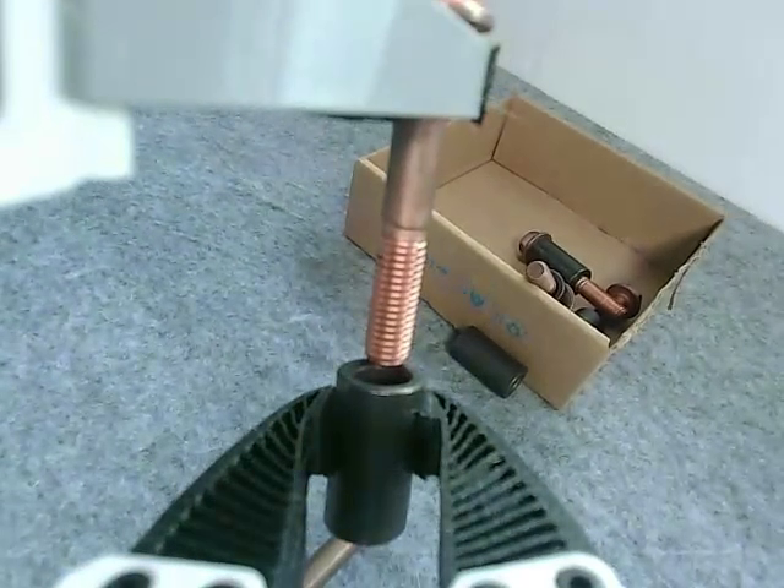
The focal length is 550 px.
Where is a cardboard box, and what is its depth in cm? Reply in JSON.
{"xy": [518, 174], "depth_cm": 38.8}
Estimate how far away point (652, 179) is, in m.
0.327
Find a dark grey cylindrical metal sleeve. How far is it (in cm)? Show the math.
Location: (469, 346)
Edges: (473, 375), (497, 345)
Size in pixels = √((497 - 473)² + (375 - 345)²) = 38 px
True size ≈ 1.8 cm
Distance = focal length × true size / size in pixels = 550 × 1.8 / 38 = 26.1 cm
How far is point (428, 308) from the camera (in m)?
0.290
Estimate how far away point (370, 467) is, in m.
0.111
